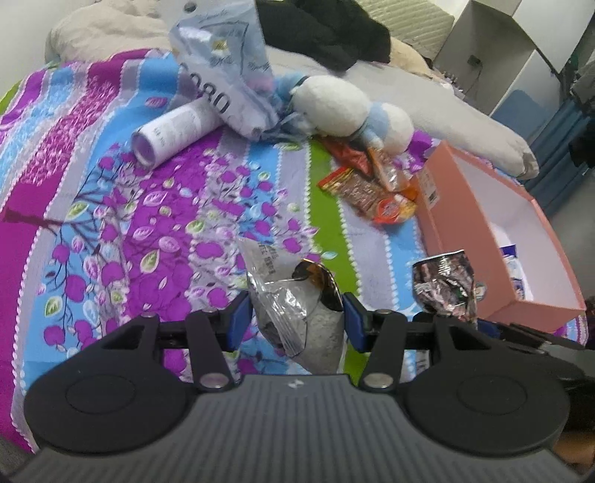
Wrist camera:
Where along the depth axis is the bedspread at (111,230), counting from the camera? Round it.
22cm.
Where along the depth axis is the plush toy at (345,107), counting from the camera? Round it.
41cm.
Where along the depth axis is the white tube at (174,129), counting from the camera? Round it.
32cm.
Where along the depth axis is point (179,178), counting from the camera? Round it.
32cm.
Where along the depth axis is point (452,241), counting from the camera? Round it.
35cm.
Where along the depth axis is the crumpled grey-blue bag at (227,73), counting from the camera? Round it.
34cm.
